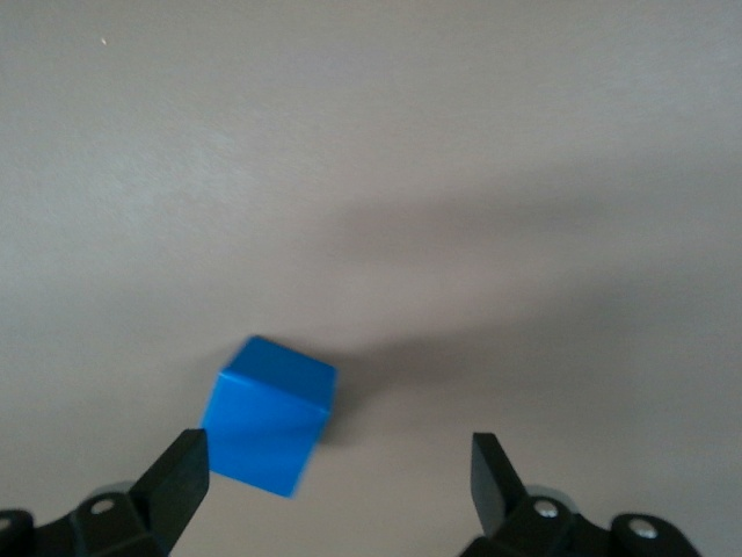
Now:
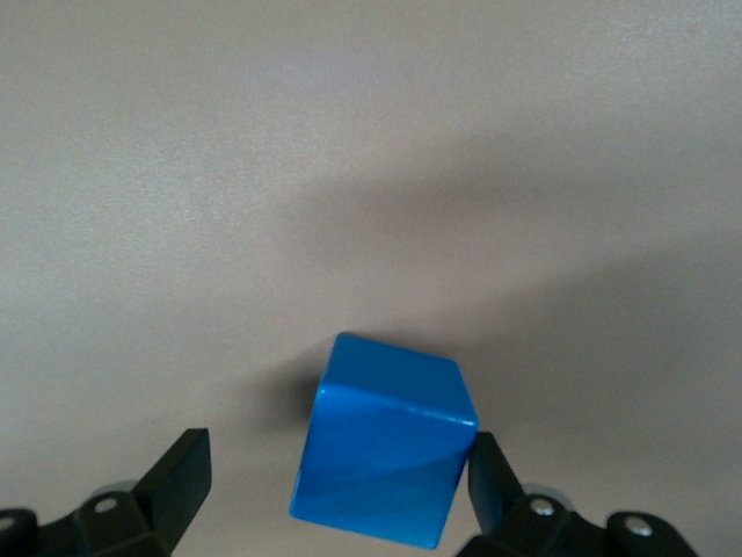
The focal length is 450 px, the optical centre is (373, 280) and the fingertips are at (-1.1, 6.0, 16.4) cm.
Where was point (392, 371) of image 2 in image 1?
[281, 368]
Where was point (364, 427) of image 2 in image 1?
[249, 405]
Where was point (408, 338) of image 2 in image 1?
[304, 344]
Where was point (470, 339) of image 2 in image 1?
[348, 350]
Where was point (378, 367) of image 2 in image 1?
[271, 363]
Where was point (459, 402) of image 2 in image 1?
[323, 396]
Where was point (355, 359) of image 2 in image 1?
[255, 356]
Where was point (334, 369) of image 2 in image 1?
[236, 362]
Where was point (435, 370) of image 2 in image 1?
[315, 371]
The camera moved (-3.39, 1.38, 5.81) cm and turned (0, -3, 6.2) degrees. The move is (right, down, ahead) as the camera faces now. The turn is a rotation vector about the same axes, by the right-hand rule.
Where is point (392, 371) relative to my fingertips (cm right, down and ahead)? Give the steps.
Same point in image 1: (281, 368)
Lens distortion: small
Without the rotation = (281, 368) rotated by (0, 3, -6.2) degrees = (315, 375)
Shift in x = 315 - 392 = -77 px
Pixels from centre = 315 - 373 = -58 px
Depth = (focal length * move right - pixels from centre * move ahead) / shift = (450 * (-3.39) - (-58) * 5.81) / (-77) = (-1525.5 - (-336.98)) / (-77) = -1188.52 / (-77) = 15.4 cm
Right of the camera = (x - centre x) * depth / focal length = (392 - 373) * 15.4 / 450 = 0.7 cm
Down from the camera = (y - centre y) * depth / focal length = (371 - 280) * 15.4 / 450 = 3.1 cm
From the fingertips = (right, down, depth) - fingertips = (0.7, 3.1, 15.4) - (-1.1, 6.0, 16.4) = (1.8, -2.9, -1.0) cm
Between the fingers? no
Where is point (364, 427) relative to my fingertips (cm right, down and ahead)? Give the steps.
Same point in image 1: (249, 405)
Lens distortion: small
Without the rotation = (249, 405) rotated by (0, 3, -6.2) degrees = (288, 415)
Shift in x = 288 - 364 = -76 px
Pixels from centre = 288 - 373 = -85 px
Depth = (focal length * move right - pixels from centre * move ahead) / shift = (450 * (-3.39) - (-85) * 5.81) / (-76) = (-1525.5 - (-493.85)) / (-76) = -1031.65 / (-76) = 13.6 cm
Right of the camera = (x - centre x) * depth / focal length = (364 - 373) * 13.6 / 450 = -0.3 cm
Down from the camera = (y - centre y) * depth / focal length = (427 - 280) * 13.6 / 450 = 4.4 cm
From the fingertips = (right, down, depth) - fingertips = (-0.3, 4.4, 13.6) - (-1.1, 6.0, 16.4) = (0.8, -1.6, -2.8) cm
Between the fingers? maybe
